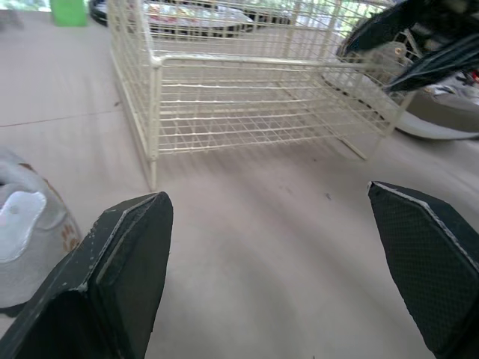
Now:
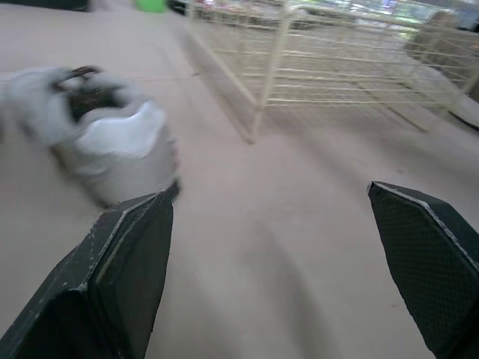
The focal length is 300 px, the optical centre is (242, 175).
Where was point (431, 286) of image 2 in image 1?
on the gripper
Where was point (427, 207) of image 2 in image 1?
on the gripper
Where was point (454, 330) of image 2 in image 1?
on the gripper
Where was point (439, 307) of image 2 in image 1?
on the gripper
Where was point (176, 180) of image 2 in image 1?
hidden
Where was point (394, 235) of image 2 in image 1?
on the gripper
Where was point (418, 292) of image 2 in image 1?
on the gripper
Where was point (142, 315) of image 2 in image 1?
on the gripper
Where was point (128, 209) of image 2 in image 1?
on the gripper
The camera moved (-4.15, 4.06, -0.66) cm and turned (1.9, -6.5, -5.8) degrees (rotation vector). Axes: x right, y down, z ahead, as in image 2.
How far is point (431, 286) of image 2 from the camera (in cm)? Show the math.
In image 1: it moves with the camera, so can't triangulate
Estimated depth ≈ 6.8 cm
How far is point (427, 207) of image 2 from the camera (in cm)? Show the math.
In image 1: it moves with the camera, so can't triangulate
Estimated depth ≈ 7.2 cm
